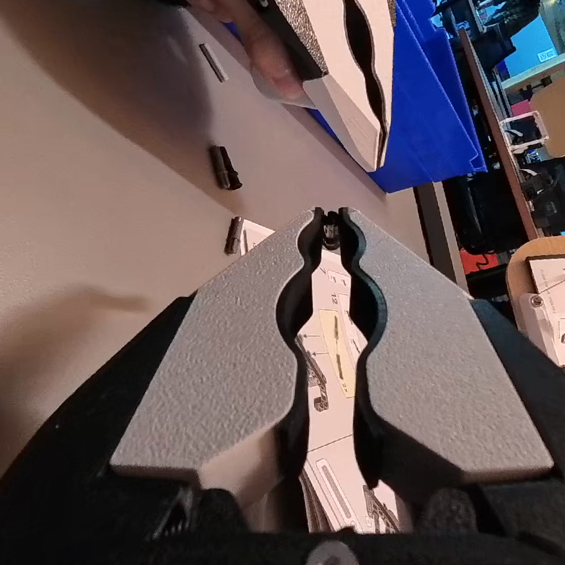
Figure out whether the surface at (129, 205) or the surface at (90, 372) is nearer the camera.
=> the surface at (90, 372)
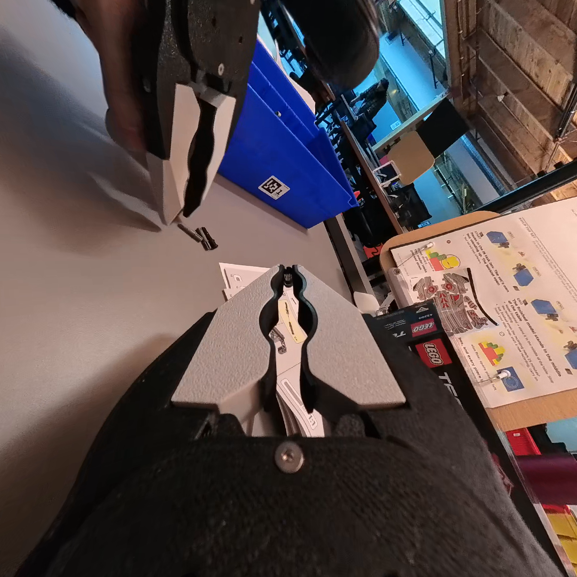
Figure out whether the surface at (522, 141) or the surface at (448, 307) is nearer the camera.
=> the surface at (448, 307)
